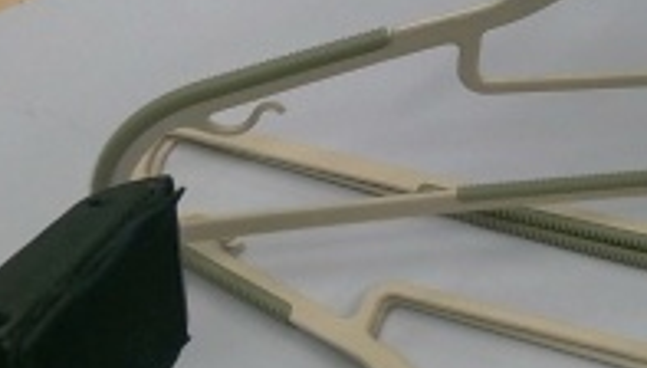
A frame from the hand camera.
In this image, is the spot at pixel x=54, y=353 over 150 millimetres away from the camera?
[A] Yes
[B] No
[B]
If I'm looking through this camera, how far away is the spot at pixel x=573, y=21?
[A] 645 millimetres
[B] 400 millimetres
[B]
Identify the one closer to the camera: the spot at pixel x=484, y=129 or the spot at pixel x=234, y=11.
[A] the spot at pixel x=484, y=129
[B] the spot at pixel x=234, y=11
[A]
Guess how far the spot at pixel x=110, y=159 is from the lens.
[A] 579 millimetres
[B] 173 millimetres
[C] 259 millimetres
[D] 387 millimetres
[C]
how far away is the spot at pixel x=513, y=123 from the spot at pixel x=234, y=11
[A] 181 millimetres
[B] 266 millimetres
[C] 575 millimetres
[D] 391 millimetres
[A]
Distance from the spot at pixel x=110, y=159 to the spot at pixel x=484, y=129?
[A] 173 millimetres
[B] 55 millimetres
[C] 31 millimetres
[D] 98 millimetres
[A]
